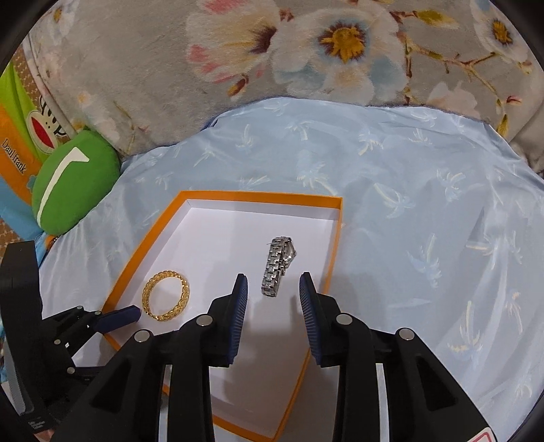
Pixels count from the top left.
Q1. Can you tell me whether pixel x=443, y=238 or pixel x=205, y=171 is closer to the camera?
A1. Of the two, pixel x=443, y=238 and pixel x=205, y=171, the one nearest the camera is pixel x=443, y=238.

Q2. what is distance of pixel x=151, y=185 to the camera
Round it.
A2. From the lens, pixel x=151, y=185 is about 0.34 m away.

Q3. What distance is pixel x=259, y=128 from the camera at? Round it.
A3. The estimated depth of pixel x=259, y=128 from the camera is 0.30 m.

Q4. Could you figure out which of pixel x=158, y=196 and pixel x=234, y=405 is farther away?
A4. Of pixel x=158, y=196 and pixel x=234, y=405, the camera is farther from pixel x=158, y=196.

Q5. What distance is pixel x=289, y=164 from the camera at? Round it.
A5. The image puts pixel x=289, y=164 at a depth of 0.27 m.

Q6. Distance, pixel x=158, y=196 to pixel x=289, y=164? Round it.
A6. Measured in 3D, the distance from pixel x=158, y=196 to pixel x=289, y=164 is 0.22 m.

